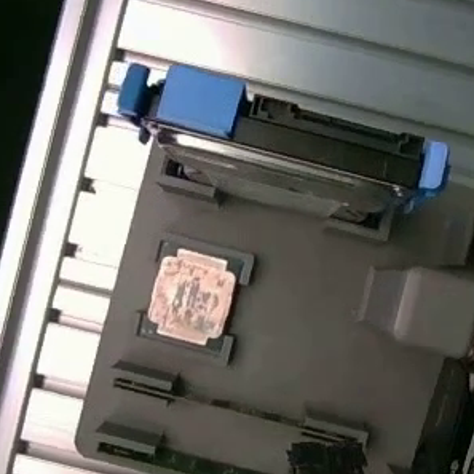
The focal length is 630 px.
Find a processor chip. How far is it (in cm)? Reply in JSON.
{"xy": [193, 288], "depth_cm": 34.9}
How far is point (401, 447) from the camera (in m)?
0.361
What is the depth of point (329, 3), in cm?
37.5
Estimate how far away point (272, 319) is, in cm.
36.3
